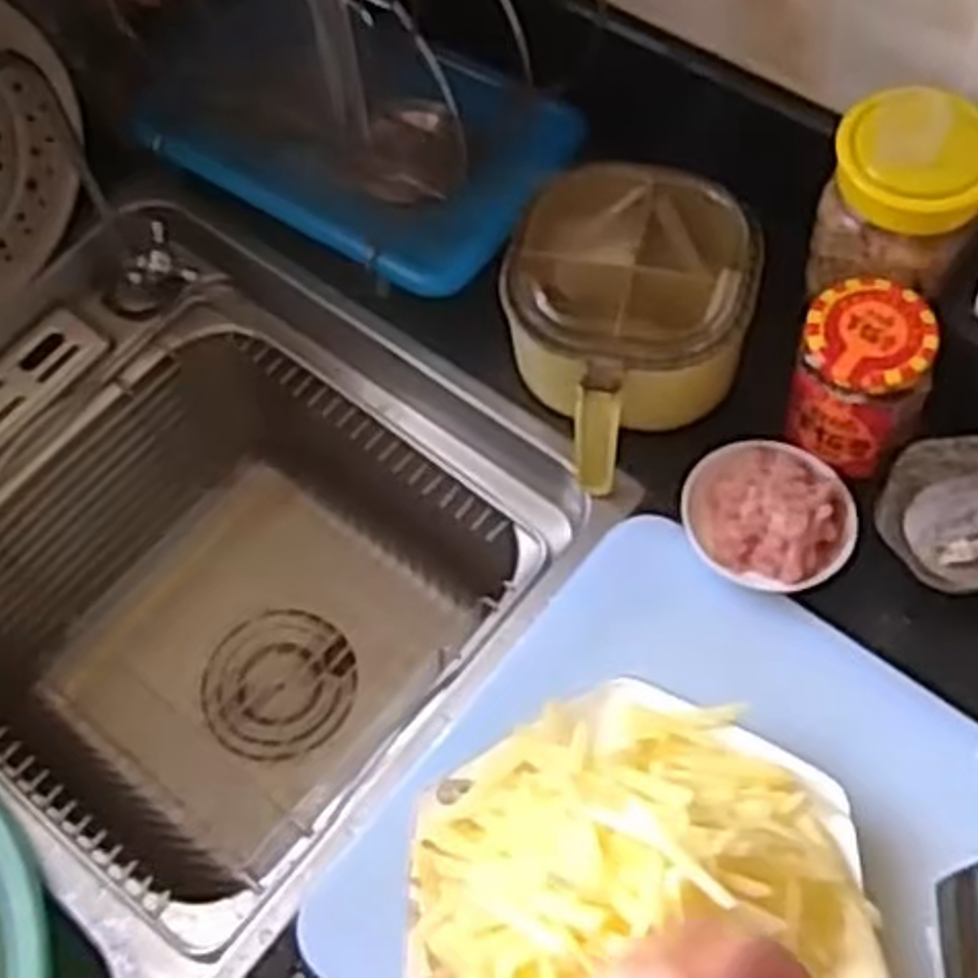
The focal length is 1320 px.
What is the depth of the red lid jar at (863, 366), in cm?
70.6
